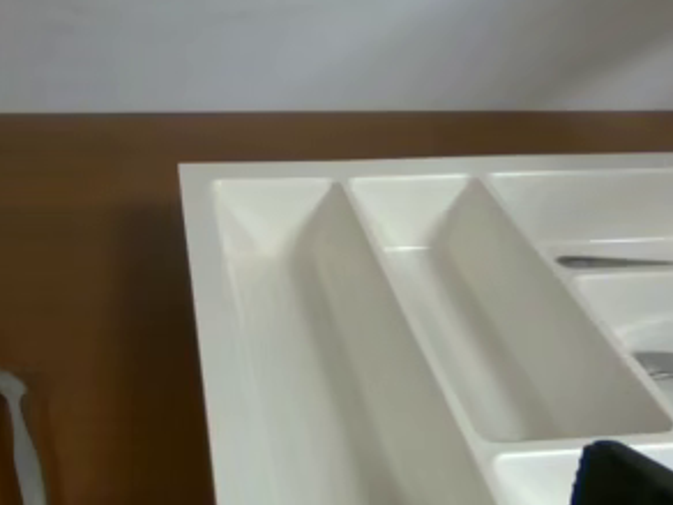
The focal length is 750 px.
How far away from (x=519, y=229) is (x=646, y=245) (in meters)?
0.12

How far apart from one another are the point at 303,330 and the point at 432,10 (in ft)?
1.08

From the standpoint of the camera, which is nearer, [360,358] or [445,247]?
[360,358]

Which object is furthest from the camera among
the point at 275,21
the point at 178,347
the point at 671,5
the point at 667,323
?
the point at 671,5

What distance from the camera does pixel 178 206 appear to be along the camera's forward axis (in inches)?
18.97

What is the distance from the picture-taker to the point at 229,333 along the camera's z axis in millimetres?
308

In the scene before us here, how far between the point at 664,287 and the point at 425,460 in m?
0.16

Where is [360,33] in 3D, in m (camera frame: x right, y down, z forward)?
(0.018, -0.176, 0.603)

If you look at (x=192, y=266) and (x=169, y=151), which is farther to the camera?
(x=169, y=151)

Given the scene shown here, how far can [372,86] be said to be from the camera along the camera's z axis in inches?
24.83

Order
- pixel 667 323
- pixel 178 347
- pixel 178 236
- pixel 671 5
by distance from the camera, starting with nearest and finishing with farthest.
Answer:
pixel 178 347, pixel 667 323, pixel 178 236, pixel 671 5

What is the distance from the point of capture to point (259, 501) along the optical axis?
9.51 inches

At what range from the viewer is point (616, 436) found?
12.63 inches

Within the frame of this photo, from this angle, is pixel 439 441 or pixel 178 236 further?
pixel 178 236

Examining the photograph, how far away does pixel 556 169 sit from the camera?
18.18 inches

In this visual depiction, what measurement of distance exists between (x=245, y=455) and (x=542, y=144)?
43.8 centimetres

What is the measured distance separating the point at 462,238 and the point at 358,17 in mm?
233

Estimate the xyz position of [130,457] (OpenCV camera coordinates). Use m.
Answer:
(-0.087, 0.086, 0.308)

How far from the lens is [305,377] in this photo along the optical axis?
1.203ft

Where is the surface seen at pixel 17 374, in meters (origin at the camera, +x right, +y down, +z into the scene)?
(-0.151, 0.058, 0.339)

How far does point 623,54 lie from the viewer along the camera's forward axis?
0.66 metres

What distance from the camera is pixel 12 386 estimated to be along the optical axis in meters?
0.33
